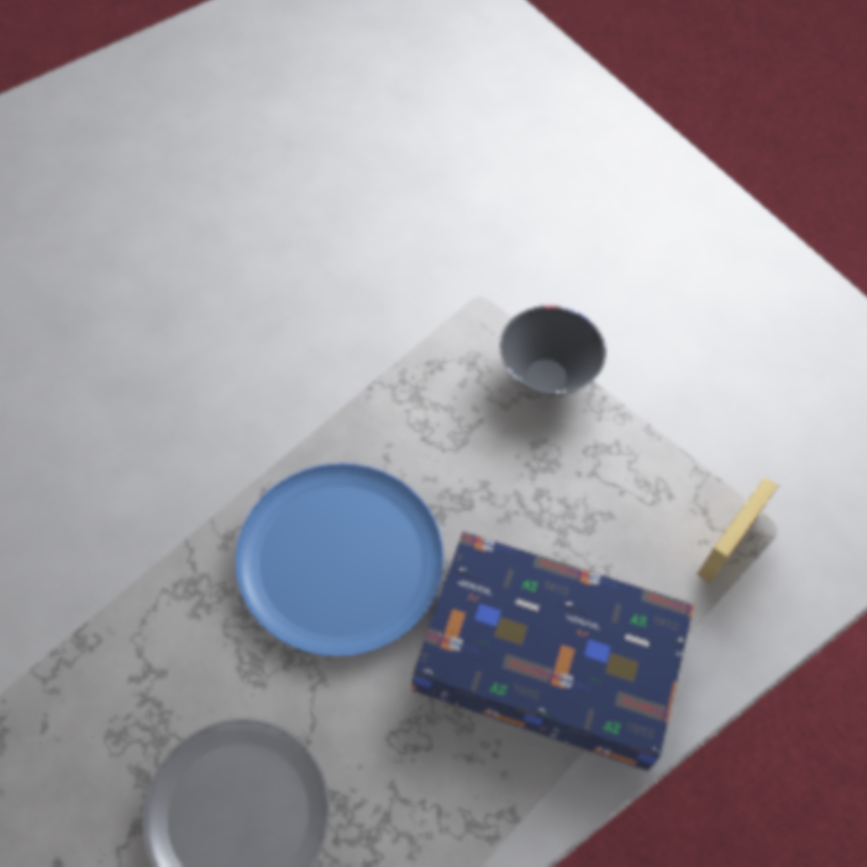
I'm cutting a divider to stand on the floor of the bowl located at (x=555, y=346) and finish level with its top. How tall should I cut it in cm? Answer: 4.5
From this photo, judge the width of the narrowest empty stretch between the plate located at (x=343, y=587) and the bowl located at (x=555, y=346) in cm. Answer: 12.7
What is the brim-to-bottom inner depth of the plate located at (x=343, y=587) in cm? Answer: 1.0
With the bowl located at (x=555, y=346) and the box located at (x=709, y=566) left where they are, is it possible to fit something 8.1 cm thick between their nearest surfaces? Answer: yes
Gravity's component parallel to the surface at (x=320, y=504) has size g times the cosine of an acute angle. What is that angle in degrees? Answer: 90
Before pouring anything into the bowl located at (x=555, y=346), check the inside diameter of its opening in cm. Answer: 8.7
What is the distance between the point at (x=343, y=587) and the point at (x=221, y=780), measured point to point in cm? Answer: 17.3
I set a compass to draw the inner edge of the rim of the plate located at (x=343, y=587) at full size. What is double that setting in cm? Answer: 16.4
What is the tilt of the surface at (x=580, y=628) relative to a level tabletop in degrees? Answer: 0
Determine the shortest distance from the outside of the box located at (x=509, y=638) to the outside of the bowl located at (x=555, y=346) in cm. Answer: 14.0
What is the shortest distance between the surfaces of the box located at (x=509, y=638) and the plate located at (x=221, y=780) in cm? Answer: 8.8
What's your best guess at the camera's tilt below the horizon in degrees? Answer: 60
